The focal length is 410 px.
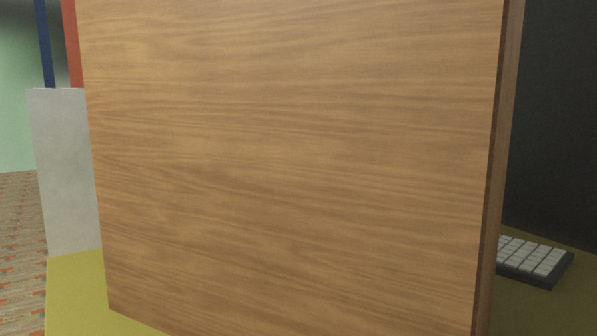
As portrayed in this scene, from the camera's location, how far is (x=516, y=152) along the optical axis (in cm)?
78.9

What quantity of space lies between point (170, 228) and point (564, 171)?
2.195 ft

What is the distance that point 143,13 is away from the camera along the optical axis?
0.378 metres

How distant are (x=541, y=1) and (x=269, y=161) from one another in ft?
2.150

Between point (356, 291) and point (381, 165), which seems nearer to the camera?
point (381, 165)

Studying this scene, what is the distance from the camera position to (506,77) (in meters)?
0.273

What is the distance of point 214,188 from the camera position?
0.375m

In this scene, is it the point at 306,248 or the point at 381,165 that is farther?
the point at 306,248

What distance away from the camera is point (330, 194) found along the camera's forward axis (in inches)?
12.40

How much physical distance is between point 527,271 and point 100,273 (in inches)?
23.68

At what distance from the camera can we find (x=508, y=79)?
291mm

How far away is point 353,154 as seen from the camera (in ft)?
0.980

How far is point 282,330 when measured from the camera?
36.6 cm

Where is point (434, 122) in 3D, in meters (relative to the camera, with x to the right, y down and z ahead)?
(0.088, -0.030, 0.266)

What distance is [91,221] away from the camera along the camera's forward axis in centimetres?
90.4

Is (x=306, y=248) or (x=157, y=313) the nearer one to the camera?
(x=306, y=248)

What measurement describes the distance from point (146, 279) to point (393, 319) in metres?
0.279

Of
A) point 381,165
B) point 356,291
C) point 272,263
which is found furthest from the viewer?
point 272,263

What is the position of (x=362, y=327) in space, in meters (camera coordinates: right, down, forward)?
(0.050, 0.126, 0.323)

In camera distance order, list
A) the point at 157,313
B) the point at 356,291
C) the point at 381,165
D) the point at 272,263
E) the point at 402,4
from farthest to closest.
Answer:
the point at 157,313, the point at 272,263, the point at 356,291, the point at 381,165, the point at 402,4

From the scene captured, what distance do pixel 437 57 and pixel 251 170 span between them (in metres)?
0.172

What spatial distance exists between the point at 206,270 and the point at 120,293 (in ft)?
0.497

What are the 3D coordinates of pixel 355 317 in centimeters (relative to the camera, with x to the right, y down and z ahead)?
(4.5, 11.8, 32.4)
